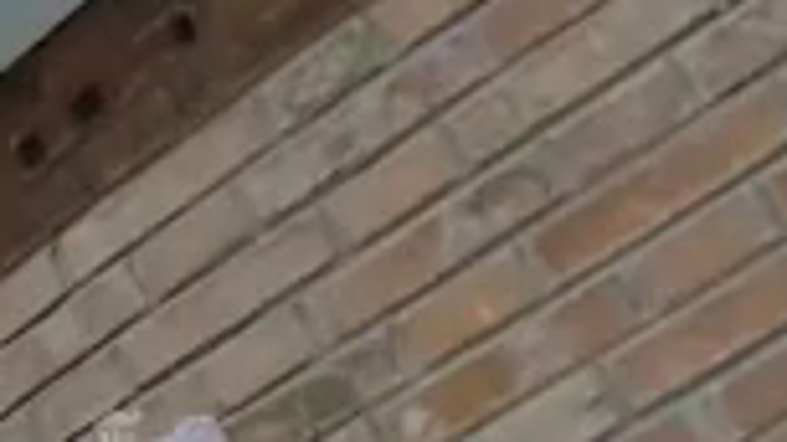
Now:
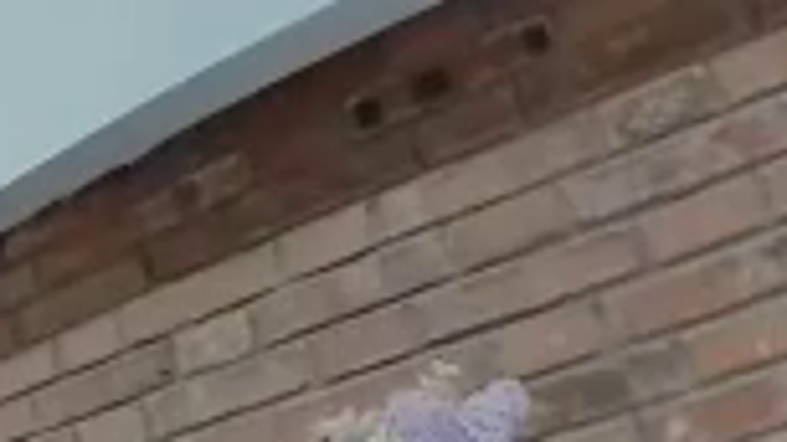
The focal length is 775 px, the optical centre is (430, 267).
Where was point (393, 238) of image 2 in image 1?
[82, 280]
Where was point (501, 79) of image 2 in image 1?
[155, 81]
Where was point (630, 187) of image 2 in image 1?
[308, 168]
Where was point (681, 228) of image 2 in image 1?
[370, 201]
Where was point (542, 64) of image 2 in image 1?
[193, 55]
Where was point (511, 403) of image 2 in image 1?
out of view
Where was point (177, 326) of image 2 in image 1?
out of view
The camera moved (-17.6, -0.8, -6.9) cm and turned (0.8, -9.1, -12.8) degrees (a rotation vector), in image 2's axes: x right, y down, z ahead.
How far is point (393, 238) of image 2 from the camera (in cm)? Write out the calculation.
Same point in image 1: (82, 280)
Lens distortion: too large to triangulate
Depth by eye ≈ 82.7 cm
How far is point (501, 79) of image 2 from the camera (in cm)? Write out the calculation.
Same point in image 1: (155, 81)
Lens distortion: too large to triangulate
Depth by eye ≈ 79.9 cm
